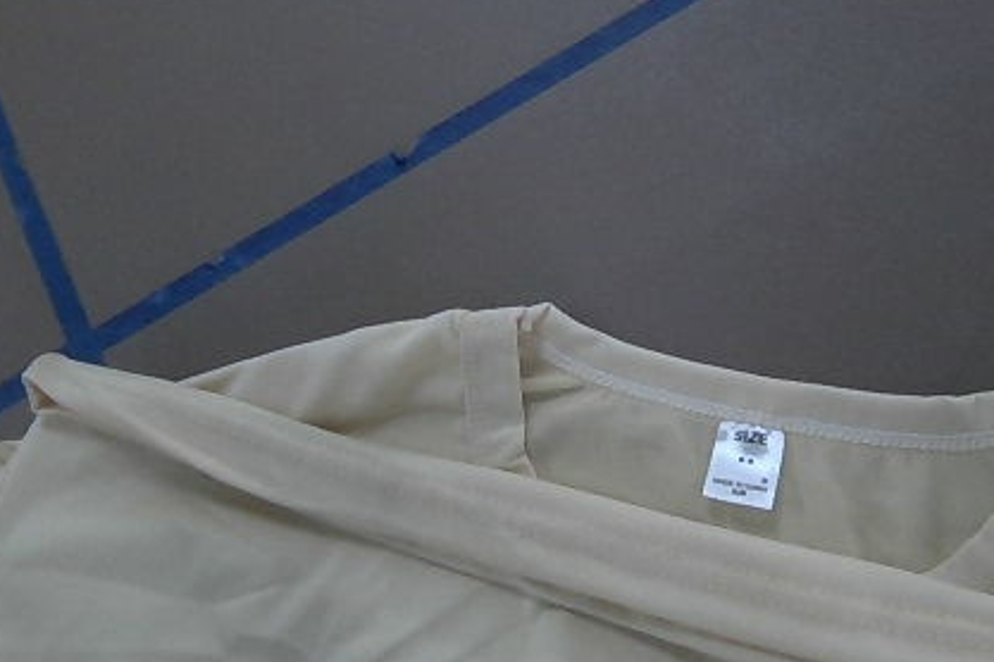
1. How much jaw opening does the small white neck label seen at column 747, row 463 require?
Looks like 2.1 cm.
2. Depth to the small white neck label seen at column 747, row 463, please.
The depth is 32.9 cm.
